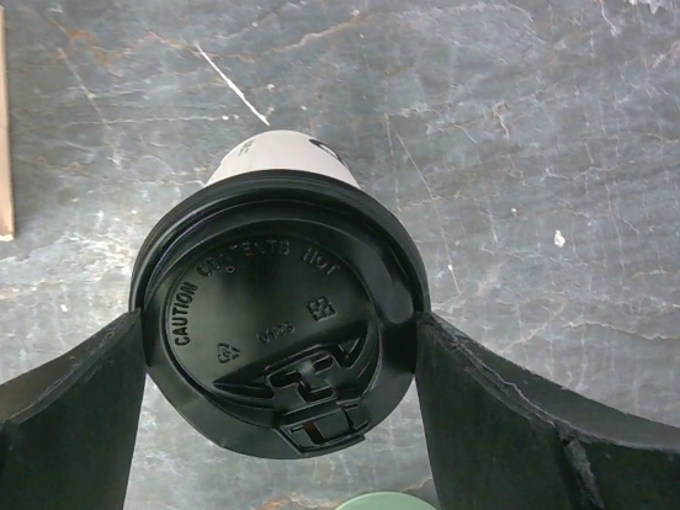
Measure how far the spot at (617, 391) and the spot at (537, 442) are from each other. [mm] 339mm
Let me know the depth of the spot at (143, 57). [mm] 331mm
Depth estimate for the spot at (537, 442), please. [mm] 78mm
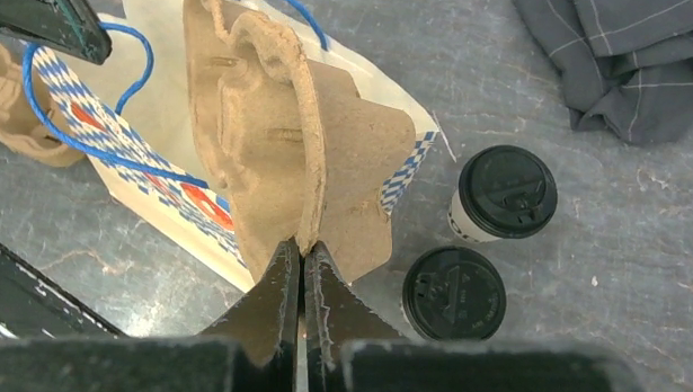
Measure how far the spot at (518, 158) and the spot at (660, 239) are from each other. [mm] 241mm
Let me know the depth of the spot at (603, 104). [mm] 593mm
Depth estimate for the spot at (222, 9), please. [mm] 211mm
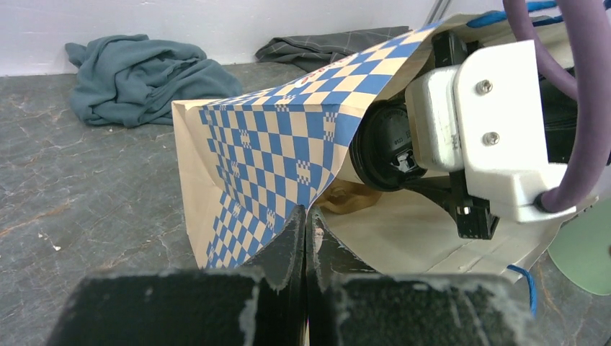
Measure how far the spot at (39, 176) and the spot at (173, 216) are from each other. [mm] 165mm
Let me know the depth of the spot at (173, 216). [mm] 376mm
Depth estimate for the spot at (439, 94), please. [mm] 123mm
